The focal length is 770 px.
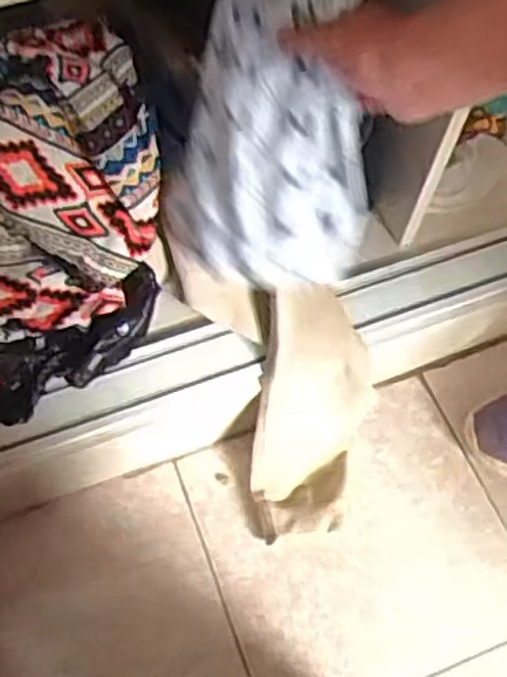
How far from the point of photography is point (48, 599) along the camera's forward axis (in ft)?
2.521

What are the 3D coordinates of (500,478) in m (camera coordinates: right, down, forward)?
(0.264, 0.149, 0.856)

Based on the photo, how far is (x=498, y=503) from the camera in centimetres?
84.7

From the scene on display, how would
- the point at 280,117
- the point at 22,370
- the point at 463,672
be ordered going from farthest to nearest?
the point at 463,672, the point at 22,370, the point at 280,117

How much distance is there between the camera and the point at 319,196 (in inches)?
22.58

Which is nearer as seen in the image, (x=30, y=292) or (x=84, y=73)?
(x=84, y=73)

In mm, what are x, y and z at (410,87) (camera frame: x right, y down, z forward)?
(93, -149, 454)

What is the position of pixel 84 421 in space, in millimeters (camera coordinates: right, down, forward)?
(-158, 77, 721)

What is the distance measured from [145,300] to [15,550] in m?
0.289

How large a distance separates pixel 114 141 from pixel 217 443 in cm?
38.4

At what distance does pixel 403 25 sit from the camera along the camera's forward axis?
1.475ft

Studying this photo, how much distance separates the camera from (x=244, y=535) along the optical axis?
2.672 feet

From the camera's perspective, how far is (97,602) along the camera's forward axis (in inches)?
30.49

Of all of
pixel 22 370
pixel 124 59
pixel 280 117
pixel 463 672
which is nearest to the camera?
pixel 280 117

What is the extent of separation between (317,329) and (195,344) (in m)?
0.121

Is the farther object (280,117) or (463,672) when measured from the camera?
(463,672)

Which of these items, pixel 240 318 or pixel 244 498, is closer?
pixel 240 318

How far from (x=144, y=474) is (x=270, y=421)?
154 millimetres

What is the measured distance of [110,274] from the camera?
624mm

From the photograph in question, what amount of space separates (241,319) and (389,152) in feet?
0.795

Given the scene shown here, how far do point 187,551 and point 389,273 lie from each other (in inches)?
13.95

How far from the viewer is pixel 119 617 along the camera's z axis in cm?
77.3

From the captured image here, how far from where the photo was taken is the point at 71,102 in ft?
1.846
